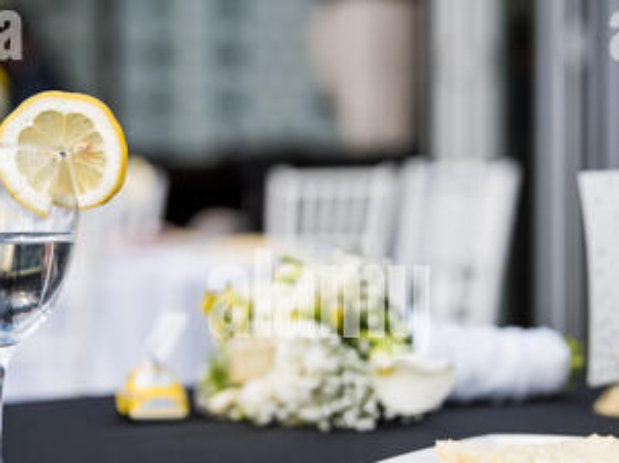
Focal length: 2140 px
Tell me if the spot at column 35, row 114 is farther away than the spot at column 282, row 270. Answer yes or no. No.
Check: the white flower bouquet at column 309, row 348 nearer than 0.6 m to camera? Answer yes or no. No.
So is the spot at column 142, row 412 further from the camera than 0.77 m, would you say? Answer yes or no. Yes.
